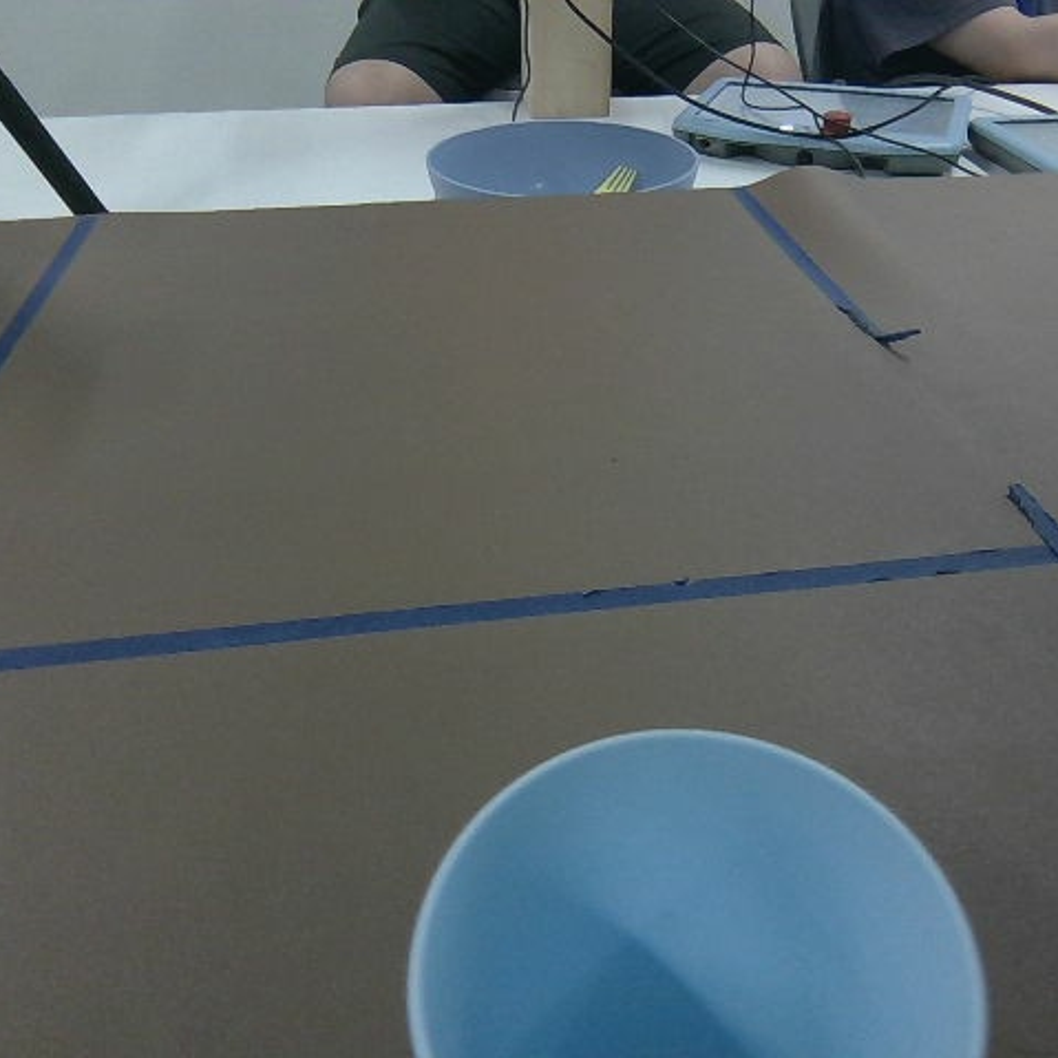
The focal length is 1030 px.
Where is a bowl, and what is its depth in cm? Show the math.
Location: (535, 157)
Edges: (427, 163), (692, 151)
Apparent size = sqrt((692 - 427)^2 + (163 - 151)^2) = 265 px
Actual size: about 19.5 cm
Distance = focal length * actual size / apparent size = 1030 * 19.5 / 265 = 75.8 cm
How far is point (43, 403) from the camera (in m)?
0.430
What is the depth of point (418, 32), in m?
1.308
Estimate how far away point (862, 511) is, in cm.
37.1
